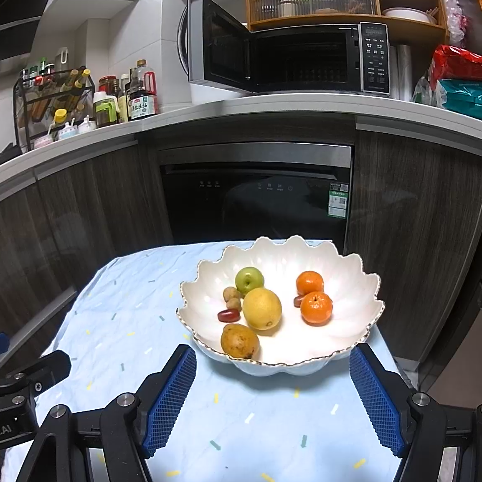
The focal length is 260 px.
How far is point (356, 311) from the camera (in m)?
0.36
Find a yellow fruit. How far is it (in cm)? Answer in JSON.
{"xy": [262, 309], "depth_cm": 33.7}
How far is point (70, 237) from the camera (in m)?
0.53
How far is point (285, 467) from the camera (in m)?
0.21
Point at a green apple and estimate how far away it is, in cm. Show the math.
Position in the image: (249, 280)
Edges: (236, 287), (261, 273)
Apparent span = √((261 − 236)² + (287 − 273)²) = 29 px
True span ≈ 4.6 cm
Distance from the camera = focal length × true span ÷ apparent span = 260 × 4.6 ÷ 29 = 41.2 cm
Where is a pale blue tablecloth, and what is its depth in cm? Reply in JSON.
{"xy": [127, 325], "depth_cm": 38.0}
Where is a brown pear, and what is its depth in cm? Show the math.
Position in the image: (239, 341)
Edges: (220, 340), (259, 343)
Apparent span = √((259 − 220)² + (343 − 340)²) = 39 px
True span ≈ 4.6 cm
Distance from the camera = focal length × true span ÷ apparent span = 260 × 4.6 ÷ 39 = 30.7 cm
